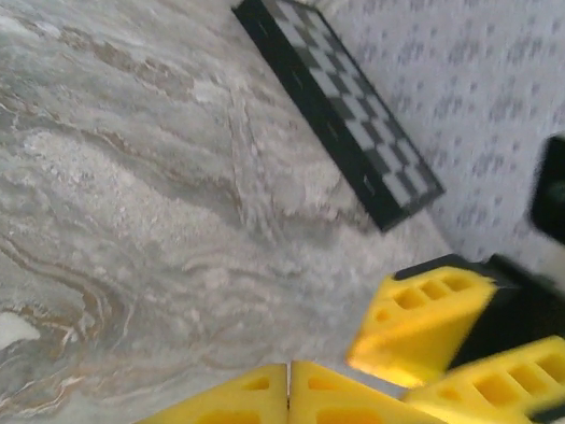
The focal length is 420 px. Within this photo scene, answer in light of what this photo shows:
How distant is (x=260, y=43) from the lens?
1.794 feet

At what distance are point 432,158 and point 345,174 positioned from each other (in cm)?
27.8

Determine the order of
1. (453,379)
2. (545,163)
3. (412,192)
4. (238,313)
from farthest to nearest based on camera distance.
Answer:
(412,192) > (238,313) > (545,163) > (453,379)

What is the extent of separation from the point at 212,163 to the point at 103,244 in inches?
5.38

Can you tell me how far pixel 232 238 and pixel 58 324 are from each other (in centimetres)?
14.8

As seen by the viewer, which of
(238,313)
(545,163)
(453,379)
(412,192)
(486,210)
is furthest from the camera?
(486,210)

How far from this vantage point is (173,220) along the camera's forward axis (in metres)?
0.302

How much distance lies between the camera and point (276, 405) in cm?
6.9

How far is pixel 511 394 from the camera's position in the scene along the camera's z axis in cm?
12.2

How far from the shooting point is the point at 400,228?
1.832ft

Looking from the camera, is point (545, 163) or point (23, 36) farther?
point (23, 36)

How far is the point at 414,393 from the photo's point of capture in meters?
0.124

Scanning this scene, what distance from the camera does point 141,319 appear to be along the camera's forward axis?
24.4cm

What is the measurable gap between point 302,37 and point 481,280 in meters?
0.479

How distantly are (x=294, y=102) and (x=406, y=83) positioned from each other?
299mm

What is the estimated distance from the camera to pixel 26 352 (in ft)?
0.641

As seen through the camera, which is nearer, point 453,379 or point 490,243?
point 453,379

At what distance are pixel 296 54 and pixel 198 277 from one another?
34.1 cm

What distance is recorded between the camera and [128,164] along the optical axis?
30.2 centimetres

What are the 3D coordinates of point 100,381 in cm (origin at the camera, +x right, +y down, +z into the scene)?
(-9.3, 8.7, 21.1)

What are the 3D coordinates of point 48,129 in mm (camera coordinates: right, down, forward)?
(-150, -53, 271)

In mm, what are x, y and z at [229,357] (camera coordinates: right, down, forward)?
(-34, 95, 271)

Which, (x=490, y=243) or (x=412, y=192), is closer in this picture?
(x=412, y=192)
